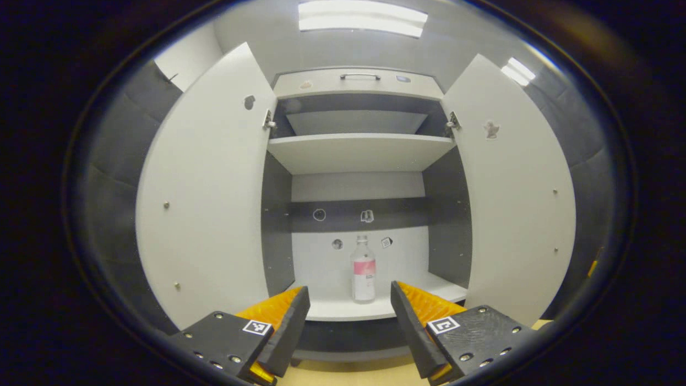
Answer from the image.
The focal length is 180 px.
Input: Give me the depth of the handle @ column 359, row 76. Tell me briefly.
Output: The handle @ column 359, row 76 is at a depth of 0.42 m.
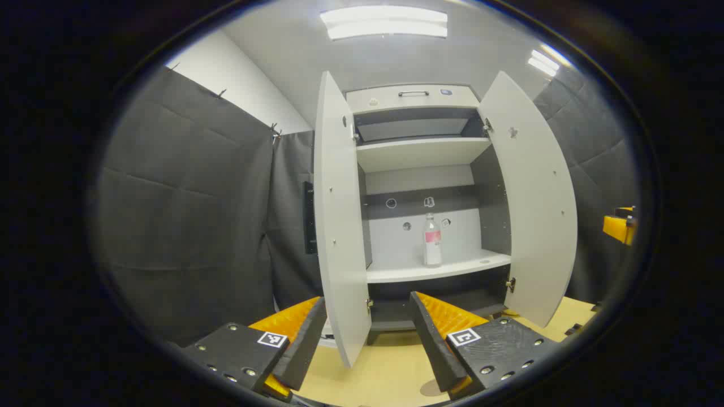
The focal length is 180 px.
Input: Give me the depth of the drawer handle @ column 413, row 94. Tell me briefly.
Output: The drawer handle @ column 413, row 94 is at a depth of 0.54 m.
